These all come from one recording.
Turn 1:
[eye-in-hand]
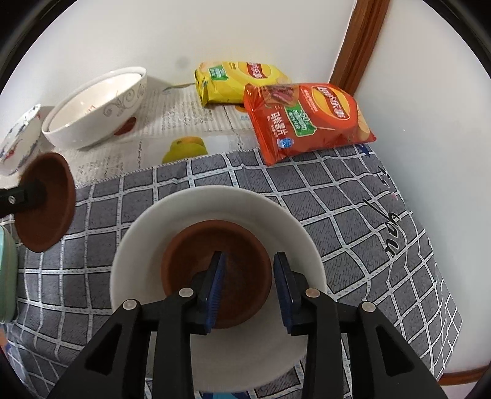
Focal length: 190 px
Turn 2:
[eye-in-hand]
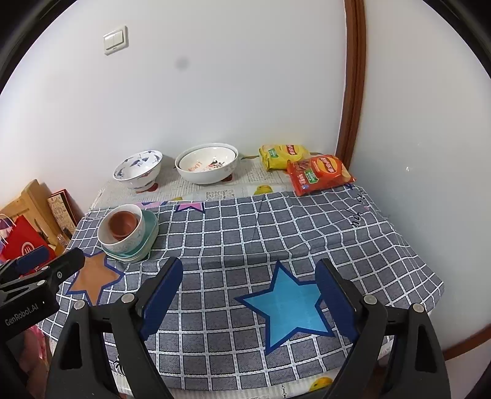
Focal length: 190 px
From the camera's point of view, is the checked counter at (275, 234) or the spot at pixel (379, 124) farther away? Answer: The spot at pixel (379, 124) is further.
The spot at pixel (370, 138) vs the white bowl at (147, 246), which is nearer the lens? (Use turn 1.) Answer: The white bowl at (147, 246), it seems.
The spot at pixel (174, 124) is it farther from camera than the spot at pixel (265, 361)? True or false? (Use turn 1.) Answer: true
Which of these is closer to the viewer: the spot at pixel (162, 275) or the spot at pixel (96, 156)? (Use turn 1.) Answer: The spot at pixel (162, 275), it seems.
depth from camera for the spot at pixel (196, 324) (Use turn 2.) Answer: Its depth is about 26.6 cm.
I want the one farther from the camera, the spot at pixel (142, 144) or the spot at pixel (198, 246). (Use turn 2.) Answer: the spot at pixel (142, 144)
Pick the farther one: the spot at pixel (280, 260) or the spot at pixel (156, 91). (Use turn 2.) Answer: The spot at pixel (156, 91) is farther.
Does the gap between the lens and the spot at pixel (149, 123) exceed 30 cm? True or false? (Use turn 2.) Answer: true
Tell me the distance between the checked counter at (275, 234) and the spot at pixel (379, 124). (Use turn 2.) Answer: 52.1 cm or so.
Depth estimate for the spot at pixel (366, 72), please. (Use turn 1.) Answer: Its depth is about 30.7 cm.
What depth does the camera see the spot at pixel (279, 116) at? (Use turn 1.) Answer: 19.0 cm from the camera.
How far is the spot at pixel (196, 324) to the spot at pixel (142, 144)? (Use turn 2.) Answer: My estimate is 61.1 cm.
